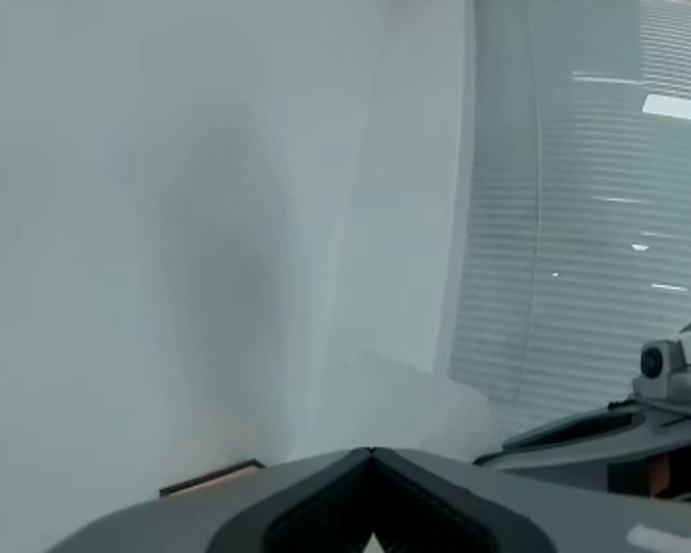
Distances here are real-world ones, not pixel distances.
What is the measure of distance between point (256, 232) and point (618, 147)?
82.8 cm

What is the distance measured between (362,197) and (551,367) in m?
0.623

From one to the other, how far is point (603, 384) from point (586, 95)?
0.712 m

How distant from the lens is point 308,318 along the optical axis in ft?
2.239

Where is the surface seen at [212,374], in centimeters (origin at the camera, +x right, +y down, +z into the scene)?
(-23.1, 16.3, 46.4)

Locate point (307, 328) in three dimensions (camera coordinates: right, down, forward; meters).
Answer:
(-0.092, 0.122, 0.680)

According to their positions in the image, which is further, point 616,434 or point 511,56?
point 511,56

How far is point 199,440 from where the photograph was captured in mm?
429

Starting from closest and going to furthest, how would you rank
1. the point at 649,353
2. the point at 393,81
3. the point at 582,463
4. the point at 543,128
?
the point at 582,463 → the point at 649,353 → the point at 543,128 → the point at 393,81

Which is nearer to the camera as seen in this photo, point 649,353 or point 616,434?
point 616,434

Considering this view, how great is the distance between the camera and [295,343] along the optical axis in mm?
646

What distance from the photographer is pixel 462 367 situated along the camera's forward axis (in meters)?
0.580

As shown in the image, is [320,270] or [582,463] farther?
[320,270]

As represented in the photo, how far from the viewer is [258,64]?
1.672 feet

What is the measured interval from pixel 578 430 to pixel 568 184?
641 mm

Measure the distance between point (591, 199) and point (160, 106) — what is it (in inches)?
32.25

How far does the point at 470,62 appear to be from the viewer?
2.416 feet

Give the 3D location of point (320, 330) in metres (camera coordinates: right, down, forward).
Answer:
(-0.064, 0.135, 0.722)

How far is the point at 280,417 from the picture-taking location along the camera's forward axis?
598mm

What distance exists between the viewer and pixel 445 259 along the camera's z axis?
648mm

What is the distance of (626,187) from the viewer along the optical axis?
469mm

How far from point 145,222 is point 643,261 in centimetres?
89.1

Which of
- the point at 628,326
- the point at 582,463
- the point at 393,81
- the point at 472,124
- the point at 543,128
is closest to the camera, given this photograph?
the point at 582,463
